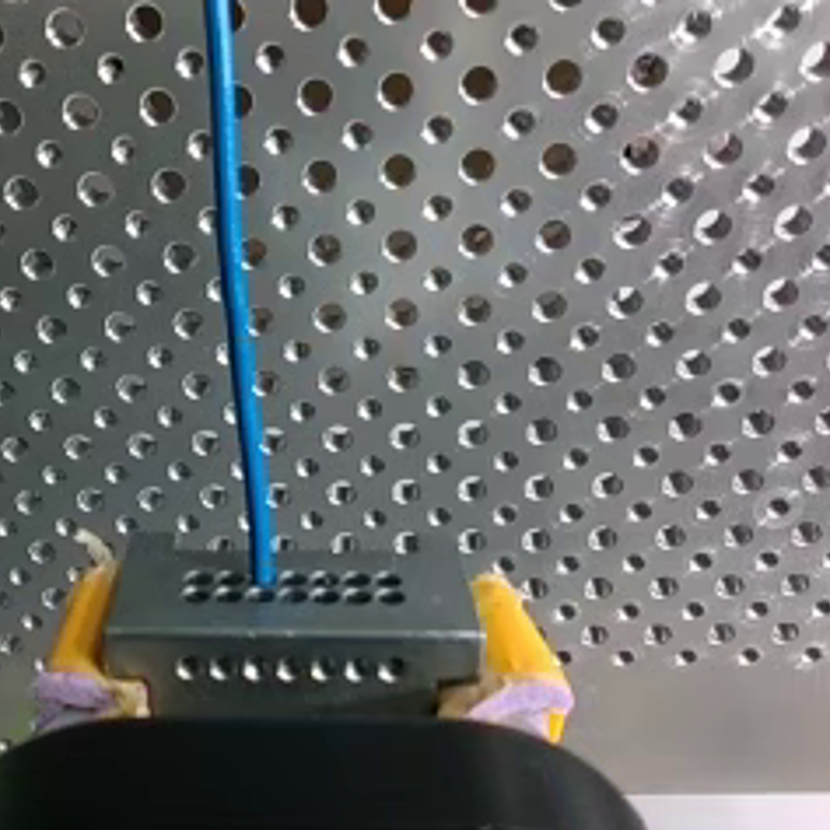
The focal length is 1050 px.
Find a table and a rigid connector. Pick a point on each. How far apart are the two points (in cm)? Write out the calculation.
Table: pixel (674, 348), depth: about 29.3 cm
Rigid connector: pixel (292, 607), depth: about 11.9 cm
Gap across the image: about 11.7 cm
Depth gap = 29.3 - 11.9 = 17.4 cm
Straight-line distance = sqrt(gap across the image^2 + depth gap^2) = sqrt(11.7^2 + 17.4^2) = 21.0 cm
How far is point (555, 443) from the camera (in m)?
0.312
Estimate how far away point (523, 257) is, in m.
0.282
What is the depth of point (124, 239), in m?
0.287
